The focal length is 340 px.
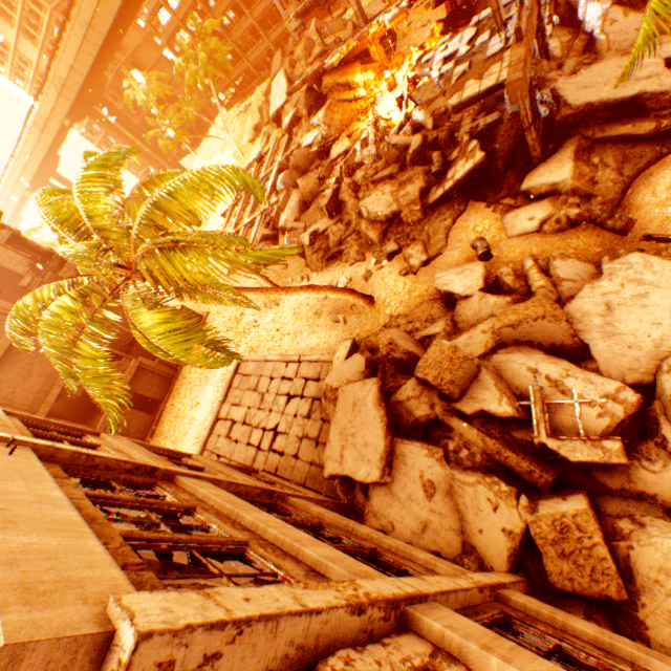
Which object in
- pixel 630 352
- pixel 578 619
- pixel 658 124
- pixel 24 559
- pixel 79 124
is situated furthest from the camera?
pixel 79 124

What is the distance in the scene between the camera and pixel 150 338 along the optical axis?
8828mm

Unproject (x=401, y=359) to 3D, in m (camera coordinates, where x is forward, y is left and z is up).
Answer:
(10.32, -2.02, -0.73)

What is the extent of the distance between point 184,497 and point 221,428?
12.6m

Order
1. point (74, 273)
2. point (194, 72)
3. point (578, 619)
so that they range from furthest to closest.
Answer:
point (194, 72) > point (74, 273) > point (578, 619)

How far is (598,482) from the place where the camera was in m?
6.69

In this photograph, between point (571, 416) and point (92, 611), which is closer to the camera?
point (92, 611)

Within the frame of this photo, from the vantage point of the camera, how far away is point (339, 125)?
76.6ft

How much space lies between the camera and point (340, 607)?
249cm

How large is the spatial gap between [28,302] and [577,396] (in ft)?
44.8

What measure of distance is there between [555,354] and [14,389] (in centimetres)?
2507

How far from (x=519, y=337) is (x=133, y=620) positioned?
9.00m

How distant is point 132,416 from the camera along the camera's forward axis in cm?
2242

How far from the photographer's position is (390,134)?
724 inches

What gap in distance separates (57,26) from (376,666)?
82525 millimetres

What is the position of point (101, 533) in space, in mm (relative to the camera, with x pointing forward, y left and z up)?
(2998, 2094, -1766)

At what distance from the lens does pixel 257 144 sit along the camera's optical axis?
44.8m

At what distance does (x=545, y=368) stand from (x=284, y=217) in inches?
758

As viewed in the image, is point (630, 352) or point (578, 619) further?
point (630, 352)

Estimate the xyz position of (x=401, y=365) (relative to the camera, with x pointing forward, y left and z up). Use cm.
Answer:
(1049, -205, -93)

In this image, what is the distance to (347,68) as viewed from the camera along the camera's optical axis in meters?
23.2

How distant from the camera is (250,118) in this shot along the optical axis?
162 ft

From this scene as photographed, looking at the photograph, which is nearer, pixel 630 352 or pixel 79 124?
pixel 630 352
